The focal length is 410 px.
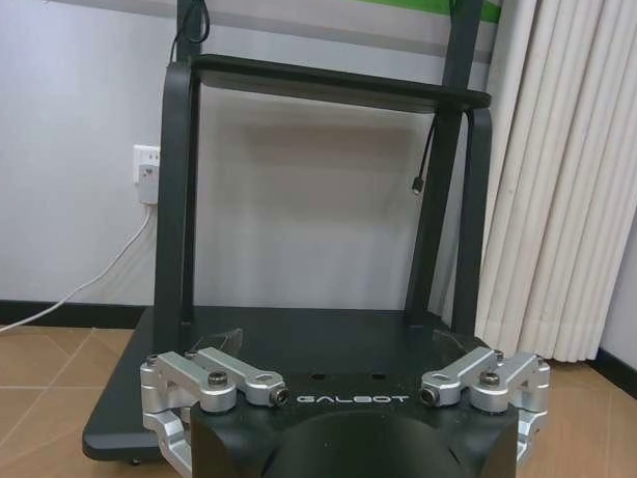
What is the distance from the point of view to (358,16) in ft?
2.809

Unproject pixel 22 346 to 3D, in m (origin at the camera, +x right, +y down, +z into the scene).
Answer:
(-0.622, 0.227, 0.842)

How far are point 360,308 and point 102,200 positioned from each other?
65.4 centimetres

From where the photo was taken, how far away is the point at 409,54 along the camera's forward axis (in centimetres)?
89.1

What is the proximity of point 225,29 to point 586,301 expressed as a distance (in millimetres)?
1009

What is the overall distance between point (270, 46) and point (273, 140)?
192 millimetres

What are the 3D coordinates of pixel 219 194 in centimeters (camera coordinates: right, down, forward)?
(-22.2, -10.0, 91.4)

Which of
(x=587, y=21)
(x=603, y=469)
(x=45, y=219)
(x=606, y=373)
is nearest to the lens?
(x=603, y=469)

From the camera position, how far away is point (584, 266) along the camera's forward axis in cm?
92.1

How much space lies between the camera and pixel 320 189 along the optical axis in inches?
37.07

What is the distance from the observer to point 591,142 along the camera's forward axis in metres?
0.847

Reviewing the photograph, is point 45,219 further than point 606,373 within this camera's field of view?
No

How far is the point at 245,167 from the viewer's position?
0.906 metres

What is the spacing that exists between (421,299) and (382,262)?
0.136 metres

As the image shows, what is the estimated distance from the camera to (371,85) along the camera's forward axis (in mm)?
623

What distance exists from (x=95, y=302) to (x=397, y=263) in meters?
0.726

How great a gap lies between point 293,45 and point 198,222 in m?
0.435

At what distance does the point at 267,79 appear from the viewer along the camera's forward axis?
2.028 feet

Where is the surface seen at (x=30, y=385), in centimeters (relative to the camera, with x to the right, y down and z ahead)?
(-52.6, 26.8, 73.2)

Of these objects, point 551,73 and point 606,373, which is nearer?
point 551,73

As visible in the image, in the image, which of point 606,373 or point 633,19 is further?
point 606,373

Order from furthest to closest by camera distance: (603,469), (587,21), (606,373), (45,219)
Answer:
(606,373), (45,219), (587,21), (603,469)

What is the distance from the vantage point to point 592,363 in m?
1.014
